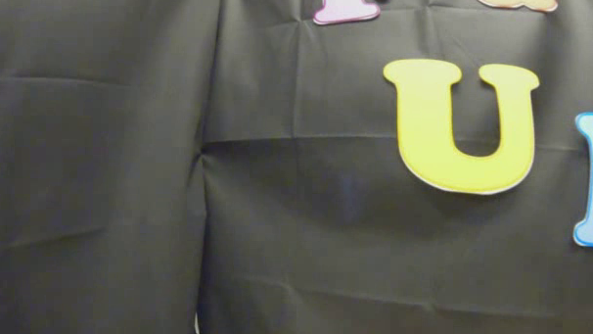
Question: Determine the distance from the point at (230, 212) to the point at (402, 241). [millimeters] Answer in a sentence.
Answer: The distance separating the point at (230, 212) and the point at (402, 241) is roughly 420 millimeters.

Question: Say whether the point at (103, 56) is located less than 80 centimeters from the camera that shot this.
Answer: yes

